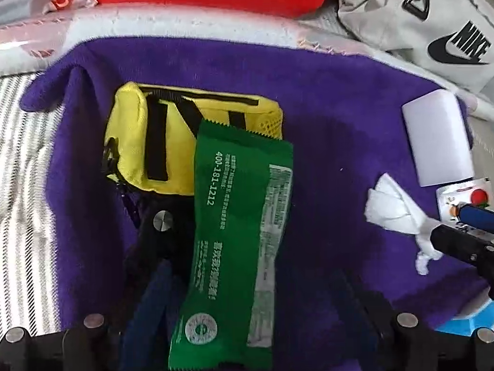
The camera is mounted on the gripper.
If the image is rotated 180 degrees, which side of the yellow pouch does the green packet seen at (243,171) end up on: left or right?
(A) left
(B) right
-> A
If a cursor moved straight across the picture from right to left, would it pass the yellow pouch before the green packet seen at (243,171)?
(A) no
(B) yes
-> A
